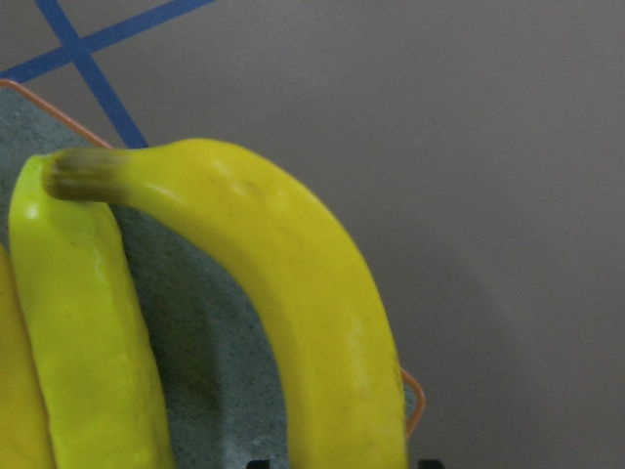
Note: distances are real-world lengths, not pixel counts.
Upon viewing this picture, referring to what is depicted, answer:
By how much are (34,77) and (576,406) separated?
0.349 meters

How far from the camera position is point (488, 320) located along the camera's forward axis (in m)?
0.260

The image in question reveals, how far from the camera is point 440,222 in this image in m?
0.266

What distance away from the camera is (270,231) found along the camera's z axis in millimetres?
120

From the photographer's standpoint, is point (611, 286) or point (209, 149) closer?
point (209, 149)

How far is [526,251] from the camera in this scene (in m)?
0.274

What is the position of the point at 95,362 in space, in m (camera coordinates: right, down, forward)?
(-0.072, 0.042, 0.151)

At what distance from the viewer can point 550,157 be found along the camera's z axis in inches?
11.45

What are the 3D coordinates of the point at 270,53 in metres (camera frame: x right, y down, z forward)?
(-0.025, -0.107, 0.265)

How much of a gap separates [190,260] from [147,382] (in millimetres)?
49

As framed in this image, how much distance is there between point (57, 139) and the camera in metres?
0.173

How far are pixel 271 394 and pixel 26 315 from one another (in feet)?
0.311

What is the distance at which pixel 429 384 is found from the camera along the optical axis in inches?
9.71

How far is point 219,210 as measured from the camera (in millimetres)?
121

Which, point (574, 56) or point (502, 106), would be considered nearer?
point (502, 106)

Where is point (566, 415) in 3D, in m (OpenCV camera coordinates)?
(0.146, 0.103, 0.259)

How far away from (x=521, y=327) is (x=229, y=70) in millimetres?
224

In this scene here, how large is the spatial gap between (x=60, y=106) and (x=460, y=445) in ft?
0.908

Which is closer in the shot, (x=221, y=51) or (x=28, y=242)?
(x=28, y=242)

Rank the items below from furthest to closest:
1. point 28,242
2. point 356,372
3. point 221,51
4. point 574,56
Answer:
point 574,56, point 221,51, point 28,242, point 356,372

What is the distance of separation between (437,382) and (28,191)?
21.1 cm

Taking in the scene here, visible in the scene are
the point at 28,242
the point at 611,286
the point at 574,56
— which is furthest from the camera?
the point at 574,56

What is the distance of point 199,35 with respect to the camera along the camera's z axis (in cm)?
25.8
